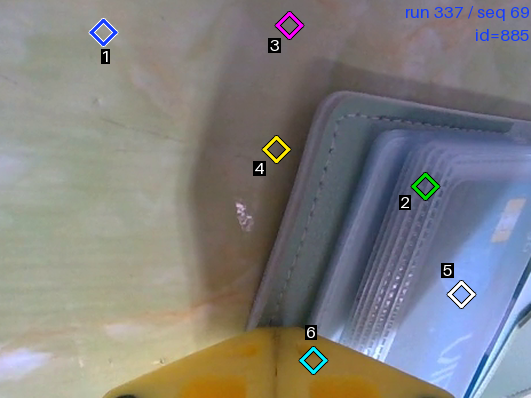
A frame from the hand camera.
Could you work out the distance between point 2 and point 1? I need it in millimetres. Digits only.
61
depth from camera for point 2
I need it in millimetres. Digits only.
85
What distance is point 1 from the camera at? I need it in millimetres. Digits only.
56
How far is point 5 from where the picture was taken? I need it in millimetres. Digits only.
105
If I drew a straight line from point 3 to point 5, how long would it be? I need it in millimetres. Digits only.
75
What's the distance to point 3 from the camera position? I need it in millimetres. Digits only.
68
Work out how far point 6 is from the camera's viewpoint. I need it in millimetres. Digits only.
77
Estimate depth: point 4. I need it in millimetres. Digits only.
77
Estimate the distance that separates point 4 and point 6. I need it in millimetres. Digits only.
36
